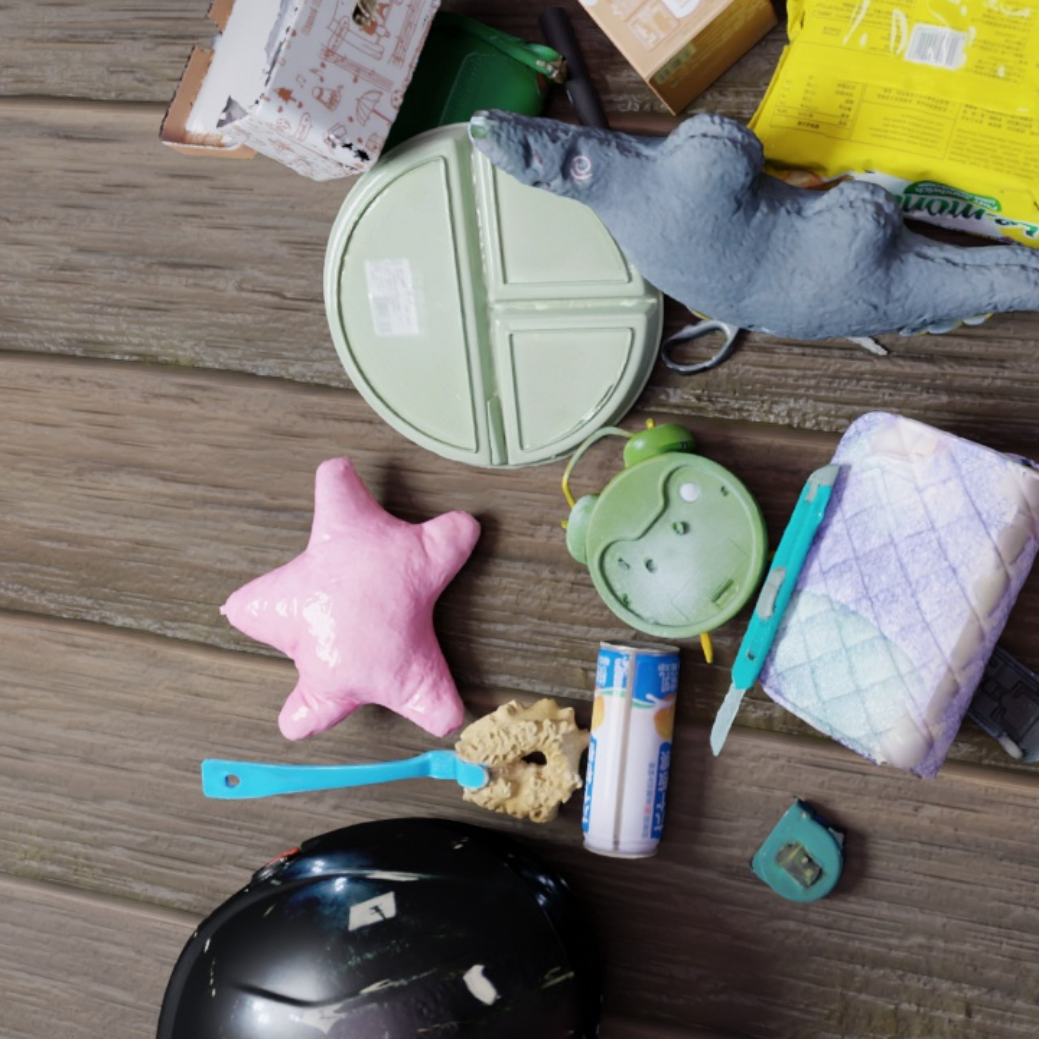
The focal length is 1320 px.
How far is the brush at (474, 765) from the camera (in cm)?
86.6
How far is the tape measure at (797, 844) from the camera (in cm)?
84.2
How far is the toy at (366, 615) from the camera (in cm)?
90.5
